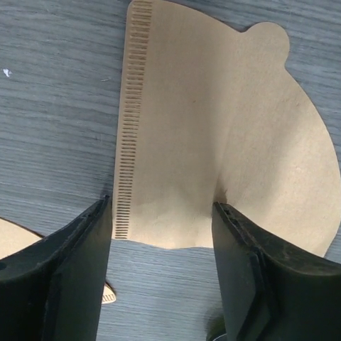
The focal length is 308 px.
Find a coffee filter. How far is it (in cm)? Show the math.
Location: (224, 142)
Opposite edges: (118, 121), (329, 135)
Span in the image = √((329 - 118)² + (135 - 121)²) = 211 px
True span ≈ 8.8 cm
Distance from the camera = focal length × true span / span in the image = 308 × 8.8 / 211 = 12.8 cm
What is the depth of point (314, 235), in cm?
16.0
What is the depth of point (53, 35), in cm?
10.6
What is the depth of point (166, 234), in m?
0.161
